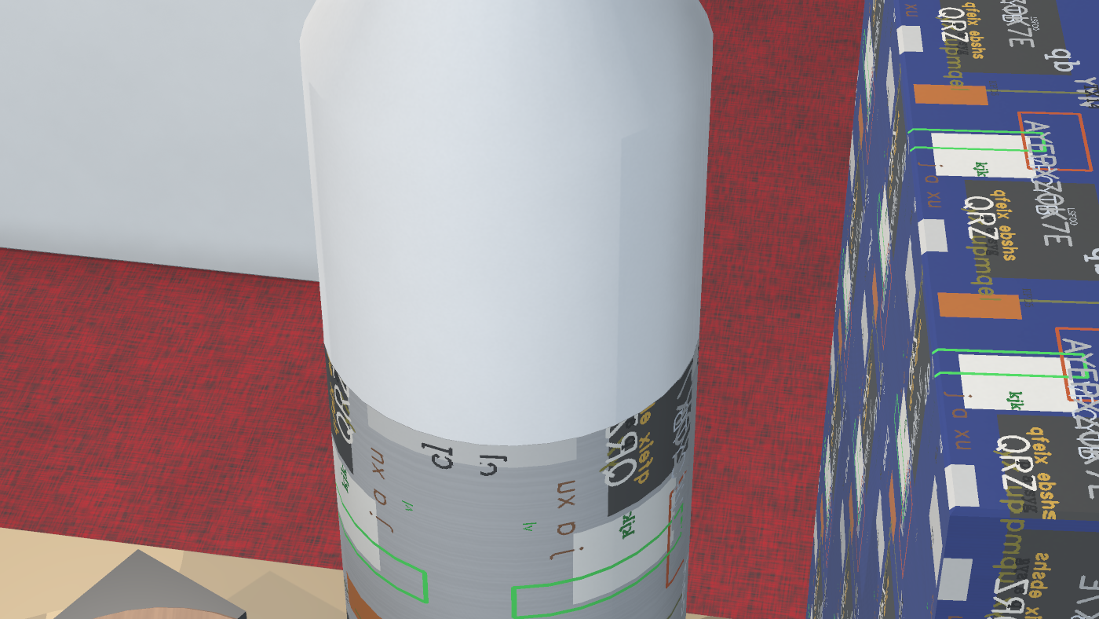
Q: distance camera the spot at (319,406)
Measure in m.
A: 1.68
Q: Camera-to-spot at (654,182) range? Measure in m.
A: 0.48
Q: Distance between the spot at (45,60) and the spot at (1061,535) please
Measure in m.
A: 1.46
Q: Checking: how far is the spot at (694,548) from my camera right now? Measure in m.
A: 1.57
